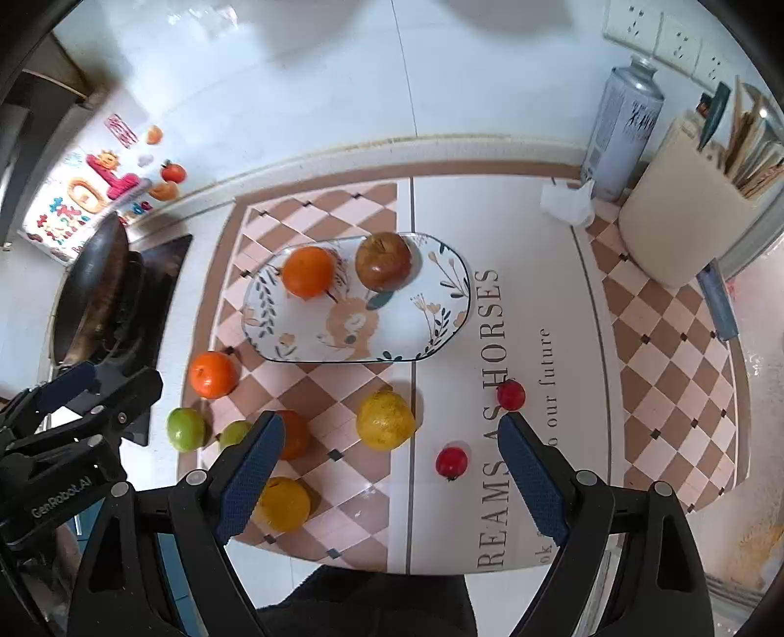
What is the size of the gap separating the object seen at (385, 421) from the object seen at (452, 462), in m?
0.03

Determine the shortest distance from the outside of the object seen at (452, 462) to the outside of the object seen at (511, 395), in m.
0.06

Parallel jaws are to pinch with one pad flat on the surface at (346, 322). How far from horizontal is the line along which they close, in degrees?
88

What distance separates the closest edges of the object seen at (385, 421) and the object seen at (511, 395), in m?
0.09

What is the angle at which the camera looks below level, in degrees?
66

